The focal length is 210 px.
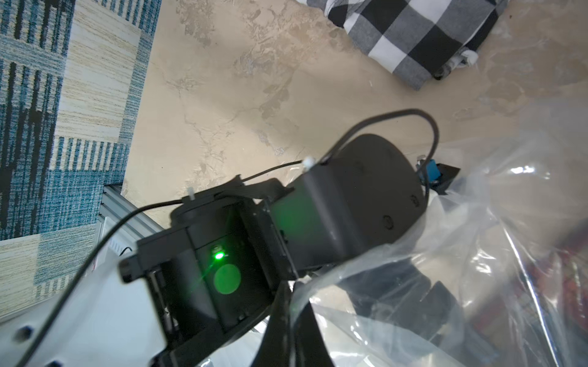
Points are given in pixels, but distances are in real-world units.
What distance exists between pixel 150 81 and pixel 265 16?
0.952 ft

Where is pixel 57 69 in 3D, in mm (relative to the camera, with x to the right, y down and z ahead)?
(-433, -196, 382)

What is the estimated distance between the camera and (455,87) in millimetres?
250

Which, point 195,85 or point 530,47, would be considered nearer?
point 530,47

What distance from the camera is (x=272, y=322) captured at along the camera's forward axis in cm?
7.0

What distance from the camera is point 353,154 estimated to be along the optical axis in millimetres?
101

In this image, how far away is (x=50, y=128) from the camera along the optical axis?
405 millimetres

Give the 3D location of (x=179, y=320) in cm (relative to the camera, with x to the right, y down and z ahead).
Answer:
(-5.5, 6.4, 10.2)

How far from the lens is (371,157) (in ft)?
0.348

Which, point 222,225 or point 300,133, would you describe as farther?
point 300,133

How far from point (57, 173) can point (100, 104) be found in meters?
0.164

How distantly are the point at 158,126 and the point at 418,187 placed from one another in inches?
19.52

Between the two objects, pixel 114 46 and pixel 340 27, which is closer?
pixel 340 27

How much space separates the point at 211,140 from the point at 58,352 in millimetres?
344

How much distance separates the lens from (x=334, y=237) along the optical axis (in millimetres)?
93

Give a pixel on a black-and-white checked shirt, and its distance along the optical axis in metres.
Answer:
(413,31), 0.241 metres

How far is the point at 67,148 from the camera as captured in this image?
43.7 cm

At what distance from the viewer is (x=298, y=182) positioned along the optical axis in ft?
0.340
